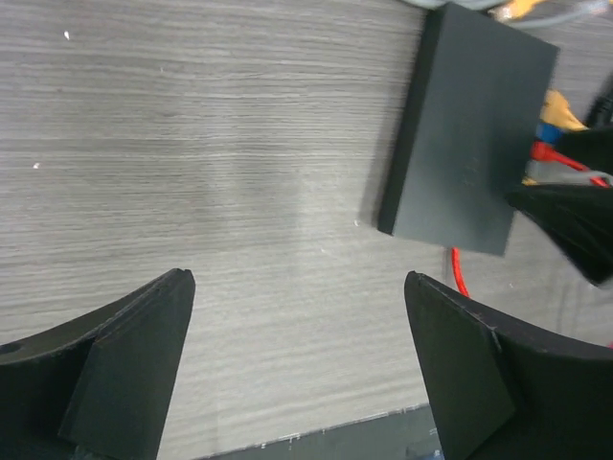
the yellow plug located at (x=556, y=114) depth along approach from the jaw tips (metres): 0.171
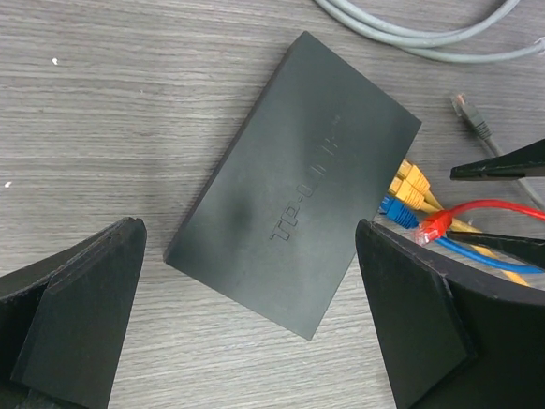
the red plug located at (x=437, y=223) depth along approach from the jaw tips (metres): 0.052
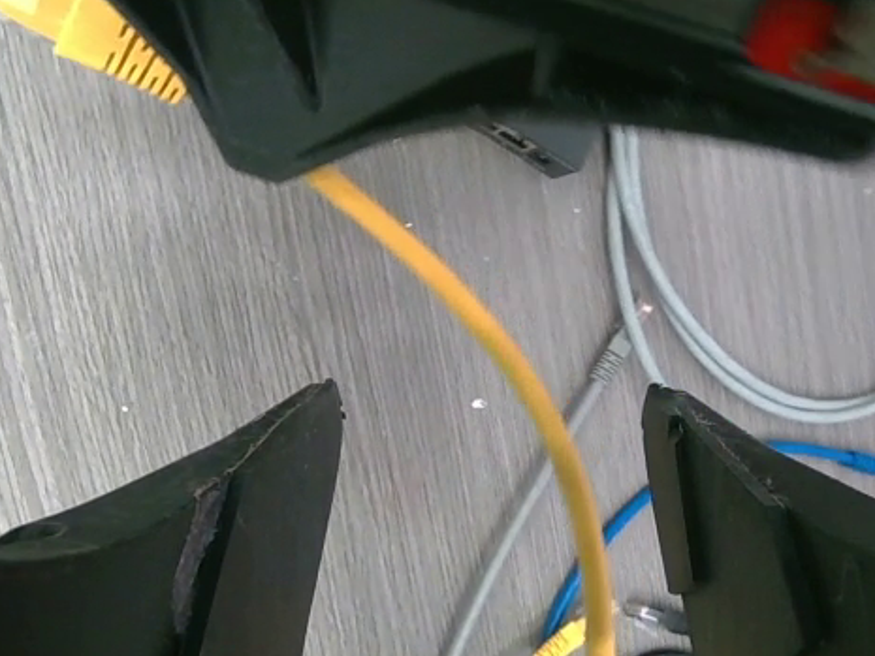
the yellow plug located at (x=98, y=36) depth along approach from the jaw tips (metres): 0.035
